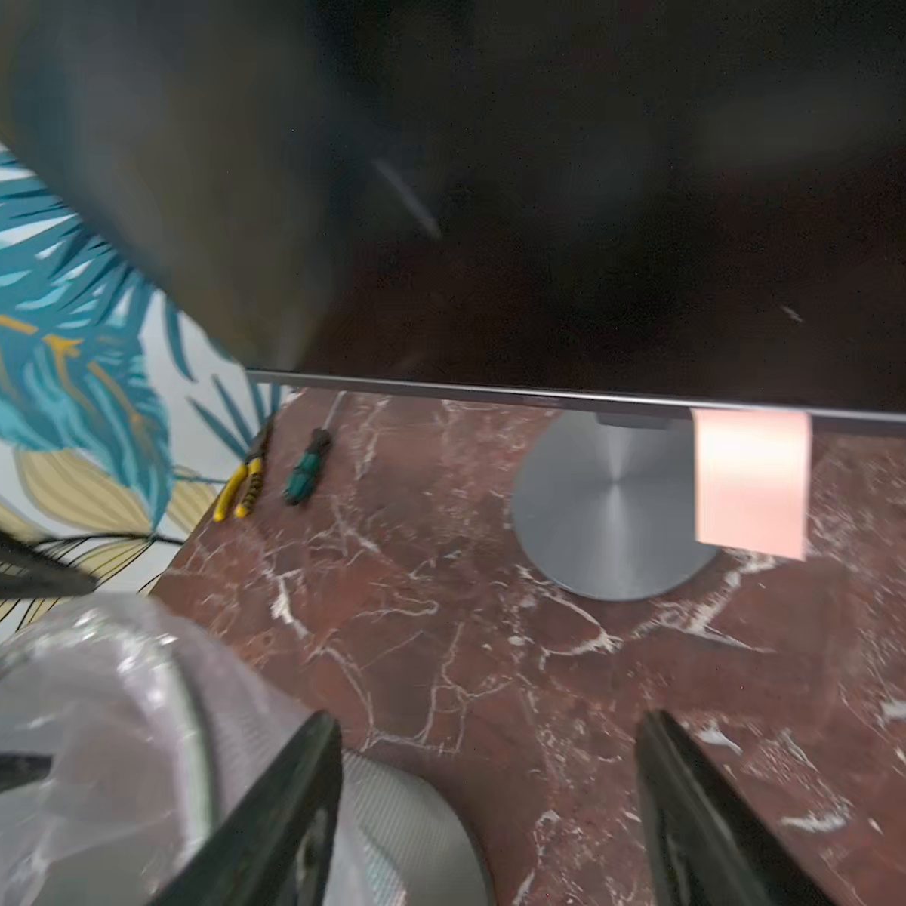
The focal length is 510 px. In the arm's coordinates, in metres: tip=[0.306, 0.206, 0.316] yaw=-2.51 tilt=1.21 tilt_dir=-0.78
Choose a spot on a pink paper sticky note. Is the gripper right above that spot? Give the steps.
Pink paper sticky note: at (752, 448)
Spot straight below the gripper: (682, 860)
Gap right in the picture ≈ 0.089 m
Gap up in the picture ≈ 0.145 m
Picture right, in the arm's axes = (cos(yaw), sin(yaw)) = (cos(-2.51), sin(-2.51)) = (-0.807, -0.590)
Picture up, in the arm's axes = (-sin(yaw), cos(yaw)) = (0.590, -0.807)
Move = gap right × picture right + gap up × picture up = 0.089 × (-0.807, -0.590) + 0.145 × (0.590, -0.807) = (0.014, -0.170) m
Goal = tip + move = (0.306, 0.206) + (0.014, -0.170) = (0.320, 0.036) m
Distance to move = √(0.014² + (-0.170)²) = 0.171 m
Lined up (within 0.02 m)? 0.171 ≥ 0.02, so no
